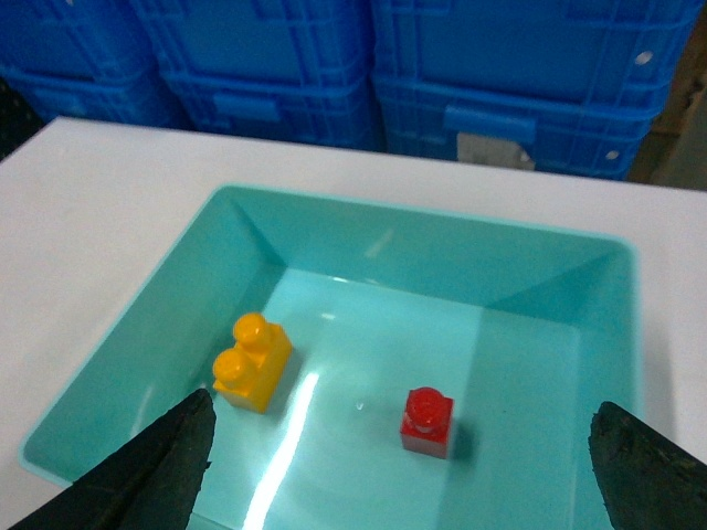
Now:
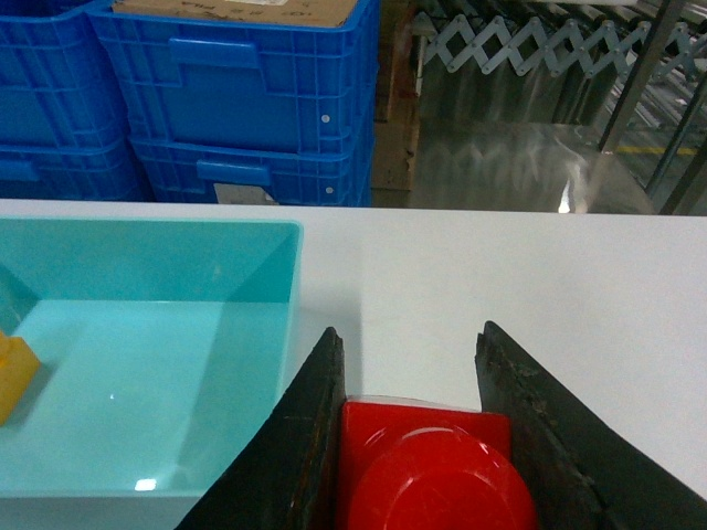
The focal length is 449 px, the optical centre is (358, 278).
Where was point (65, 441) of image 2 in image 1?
[320, 450]
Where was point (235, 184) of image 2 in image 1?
[485, 137]
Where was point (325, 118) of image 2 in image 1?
[643, 58]
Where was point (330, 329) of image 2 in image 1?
on the gripper
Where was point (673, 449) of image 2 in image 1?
out of view
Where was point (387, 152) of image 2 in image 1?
hidden
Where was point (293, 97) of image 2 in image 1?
[603, 26]
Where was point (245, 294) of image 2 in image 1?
[516, 304]
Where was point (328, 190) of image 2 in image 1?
[611, 155]
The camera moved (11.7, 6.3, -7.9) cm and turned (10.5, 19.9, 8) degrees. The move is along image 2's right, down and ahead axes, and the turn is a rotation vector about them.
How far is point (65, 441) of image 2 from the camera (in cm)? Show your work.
In image 1: (320, 450)
Lens distortion: small
Without the rotation = (320, 450) rotated by (-10.5, -19.9, -8) degrees = (175, 592)
Disparity in y = 592 - 441 = 151 px
Pixels from centre = 592 - 278 = 314 px
Depth = (focal length * move down - pixels from centre * move ahead) / disparity = (449 * 6.3 - 314 * (-7.9)) / 151 = (2828.7 - (-2480.6)) / 151 = 5309.3 / 151 = 35.2 cm
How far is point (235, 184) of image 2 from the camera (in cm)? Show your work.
In image 1: (485, 137)
Lens distortion: small
Without the rotation = (485, 137) rotated by (-10.5, -19.9, -8) degrees = (310, 222)
Disparity in x = 310 - 235 = 75 px
Pixels from centre = 310 - 358 = -48 px
Depth = (focal length * move right - pixels from centre * move ahead) / disparity = (449 * 11.7 - (-48) * (-7.9)) / 75 = (5253.3 - 379.2) / 75 = 4874.1 / 75 = 65.0 cm
